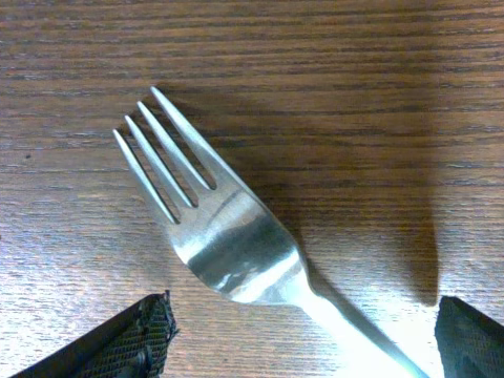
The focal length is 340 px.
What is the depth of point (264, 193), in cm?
9.9
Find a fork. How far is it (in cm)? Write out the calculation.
Pixel: (234, 245)
Opposite edges: (221, 294), (288, 232)
Span in the image = sqrt((288 - 221)^2 + (294 - 232)^2) = 91 px
Actual span ≈ 2.8 cm
Distance = focal length * actual span / span in the image = 340 * 2.8 / 91 = 10.5 cm
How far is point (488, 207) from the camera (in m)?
0.096
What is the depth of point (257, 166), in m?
0.097
